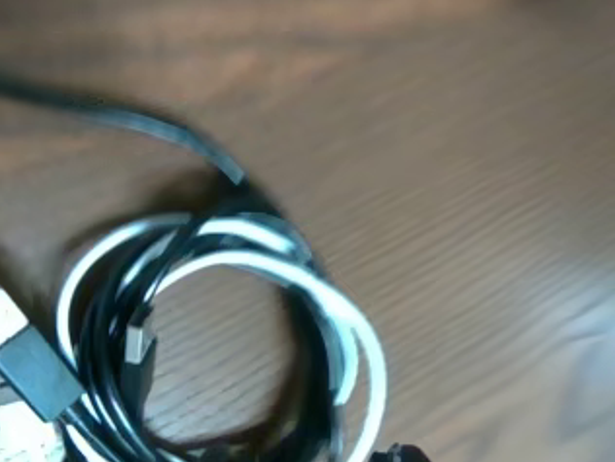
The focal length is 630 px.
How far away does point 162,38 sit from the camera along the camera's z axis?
0.663 feet

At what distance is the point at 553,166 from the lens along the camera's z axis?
0.312m

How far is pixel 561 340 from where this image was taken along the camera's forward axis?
32.4cm

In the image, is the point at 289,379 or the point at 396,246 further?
the point at 396,246

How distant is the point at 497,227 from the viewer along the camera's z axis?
11.52 inches

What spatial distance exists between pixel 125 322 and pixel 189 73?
0.269 ft

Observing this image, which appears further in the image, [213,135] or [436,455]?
[436,455]

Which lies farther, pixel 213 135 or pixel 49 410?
pixel 213 135

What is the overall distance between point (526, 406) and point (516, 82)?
0.158m

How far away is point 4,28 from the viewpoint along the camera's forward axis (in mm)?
178

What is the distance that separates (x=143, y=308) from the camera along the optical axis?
0.193 m

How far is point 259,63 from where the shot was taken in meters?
0.222

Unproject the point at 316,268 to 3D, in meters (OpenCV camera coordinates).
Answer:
(0.003, 0.014, 0.237)

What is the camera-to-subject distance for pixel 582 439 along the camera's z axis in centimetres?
34.0

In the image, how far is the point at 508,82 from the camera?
0.954ft

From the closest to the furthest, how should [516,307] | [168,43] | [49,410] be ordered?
[49,410], [168,43], [516,307]

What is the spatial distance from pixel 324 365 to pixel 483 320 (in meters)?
0.094

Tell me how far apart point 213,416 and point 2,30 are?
0.137 m

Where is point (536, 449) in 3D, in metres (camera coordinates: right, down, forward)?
(0.118, 0.112, 0.318)

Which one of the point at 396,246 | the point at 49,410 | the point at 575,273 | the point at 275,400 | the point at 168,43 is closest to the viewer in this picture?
the point at 49,410

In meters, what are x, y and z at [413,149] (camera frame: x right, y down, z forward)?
(0.044, -0.033, 0.262)

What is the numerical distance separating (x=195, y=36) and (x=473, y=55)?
0.130m

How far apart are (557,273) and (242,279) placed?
17.9 cm
